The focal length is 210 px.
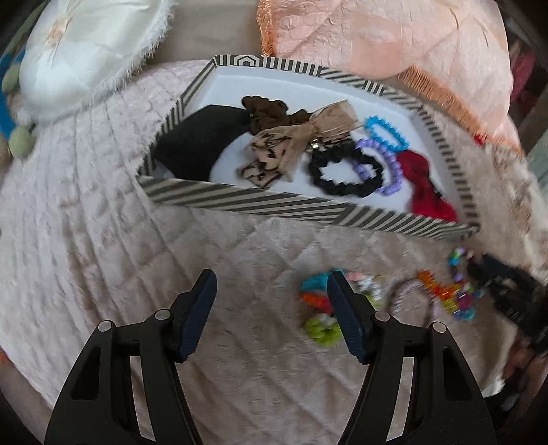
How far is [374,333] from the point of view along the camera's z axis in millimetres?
67

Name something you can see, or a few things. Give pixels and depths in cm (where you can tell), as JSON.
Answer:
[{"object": "beige bow", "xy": [301, 137], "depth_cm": 16.0}, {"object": "black scrunchie", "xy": [343, 171], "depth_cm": 18.7}, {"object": "blue bracelet", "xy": [384, 132]}, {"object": "white round cushion", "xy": [86, 51]}, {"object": "purple bead bracelet", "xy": [387, 161]}, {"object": "red bow", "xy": [425, 185], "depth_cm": 18.1}]

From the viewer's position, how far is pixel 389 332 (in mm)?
62

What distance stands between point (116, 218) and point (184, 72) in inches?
10.91

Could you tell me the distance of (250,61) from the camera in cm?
22.8

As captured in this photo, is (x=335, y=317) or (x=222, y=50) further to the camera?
(x=222, y=50)

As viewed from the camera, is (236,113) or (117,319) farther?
(236,113)

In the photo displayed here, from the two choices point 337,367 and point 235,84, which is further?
point 235,84

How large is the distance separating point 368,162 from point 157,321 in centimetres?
19.8

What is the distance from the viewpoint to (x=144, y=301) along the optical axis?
120 millimetres

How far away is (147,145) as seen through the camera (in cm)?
18.3

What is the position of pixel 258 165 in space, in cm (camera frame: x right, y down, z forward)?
(-1.0, -4.6, 16.2)

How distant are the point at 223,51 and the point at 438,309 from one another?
0.535 m

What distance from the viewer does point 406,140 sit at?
223 mm

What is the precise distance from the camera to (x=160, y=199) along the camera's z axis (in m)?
0.148

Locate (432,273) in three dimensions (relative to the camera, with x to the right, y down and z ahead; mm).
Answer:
(153, 47, 155)

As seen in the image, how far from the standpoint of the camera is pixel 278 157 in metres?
0.156

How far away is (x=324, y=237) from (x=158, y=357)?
136 mm
